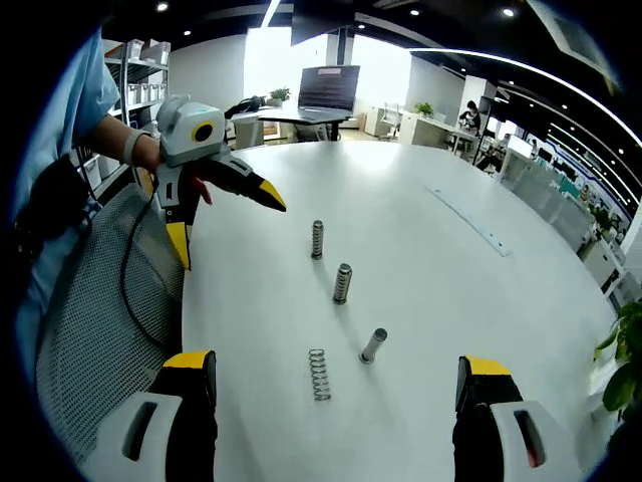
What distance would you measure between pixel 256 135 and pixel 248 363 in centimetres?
257.7

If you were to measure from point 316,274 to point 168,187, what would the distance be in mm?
216

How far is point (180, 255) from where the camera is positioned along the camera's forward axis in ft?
0.53

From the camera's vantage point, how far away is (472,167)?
835 millimetres

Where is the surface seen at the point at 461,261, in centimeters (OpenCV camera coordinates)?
(23.0, 1.1, 32.3)

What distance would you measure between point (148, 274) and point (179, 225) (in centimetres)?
14.0

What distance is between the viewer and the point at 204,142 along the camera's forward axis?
186mm

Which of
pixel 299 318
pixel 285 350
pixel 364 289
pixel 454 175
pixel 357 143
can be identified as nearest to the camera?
pixel 285 350

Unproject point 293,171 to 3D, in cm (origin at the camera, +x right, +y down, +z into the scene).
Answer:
(-9.9, -22.4, 52.9)

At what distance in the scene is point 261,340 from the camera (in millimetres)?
209

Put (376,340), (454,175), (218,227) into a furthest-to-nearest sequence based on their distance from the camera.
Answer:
(454,175) > (218,227) > (376,340)

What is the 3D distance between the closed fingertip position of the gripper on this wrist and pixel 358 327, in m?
0.11

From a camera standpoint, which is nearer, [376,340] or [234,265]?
[376,340]

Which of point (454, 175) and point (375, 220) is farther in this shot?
point (454, 175)

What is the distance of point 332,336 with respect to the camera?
8.70 inches

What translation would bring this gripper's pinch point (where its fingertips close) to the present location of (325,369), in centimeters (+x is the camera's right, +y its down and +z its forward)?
(-0.9, 5.3, 6.8)

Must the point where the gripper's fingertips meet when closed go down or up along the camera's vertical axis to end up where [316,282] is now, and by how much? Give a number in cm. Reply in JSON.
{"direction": "up", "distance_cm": 2.6}

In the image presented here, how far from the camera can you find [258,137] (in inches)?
85.11

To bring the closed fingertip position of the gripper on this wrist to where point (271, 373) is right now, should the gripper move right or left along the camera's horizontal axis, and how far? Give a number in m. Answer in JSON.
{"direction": "left", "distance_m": 0.064}

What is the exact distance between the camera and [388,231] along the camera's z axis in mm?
365

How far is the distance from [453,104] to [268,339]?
209.71 inches

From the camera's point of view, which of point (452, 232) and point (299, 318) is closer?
point (299, 318)

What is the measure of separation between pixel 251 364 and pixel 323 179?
435 millimetres

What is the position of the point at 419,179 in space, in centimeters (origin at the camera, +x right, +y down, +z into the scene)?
(26.6, -22.8, 56.9)

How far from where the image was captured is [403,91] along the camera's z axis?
3.27 meters

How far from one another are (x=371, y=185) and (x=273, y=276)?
13.64 inches

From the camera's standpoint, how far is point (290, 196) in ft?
1.41
